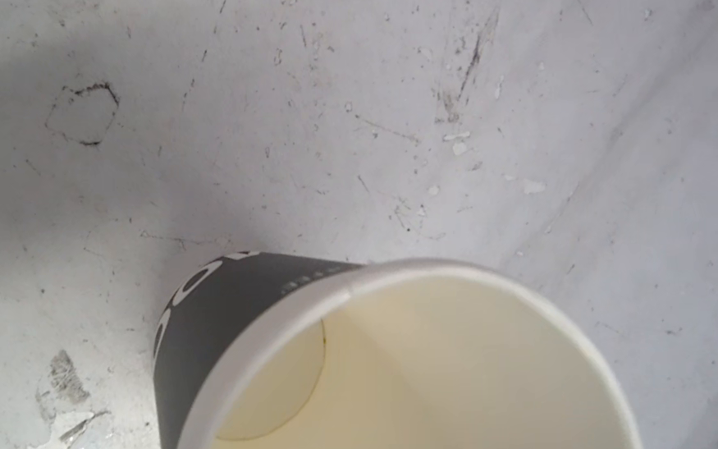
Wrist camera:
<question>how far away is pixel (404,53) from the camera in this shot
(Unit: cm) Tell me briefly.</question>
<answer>Roughly 21.9 centimetres.</answer>
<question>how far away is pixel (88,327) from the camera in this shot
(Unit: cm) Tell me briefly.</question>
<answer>Roughly 17.1 centimetres.</answer>
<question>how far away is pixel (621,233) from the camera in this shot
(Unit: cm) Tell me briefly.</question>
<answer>Roughly 27.3 centimetres.</answer>
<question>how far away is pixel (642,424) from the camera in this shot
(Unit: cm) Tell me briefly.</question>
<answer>Roughly 28.7 centimetres.</answer>
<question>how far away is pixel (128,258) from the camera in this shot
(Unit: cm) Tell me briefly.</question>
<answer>Roughly 17.6 centimetres.</answer>
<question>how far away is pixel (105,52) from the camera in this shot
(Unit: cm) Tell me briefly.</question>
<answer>Roughly 16.7 centimetres.</answer>
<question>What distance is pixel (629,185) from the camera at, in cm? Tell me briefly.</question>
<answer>27.3 centimetres from the camera.</answer>
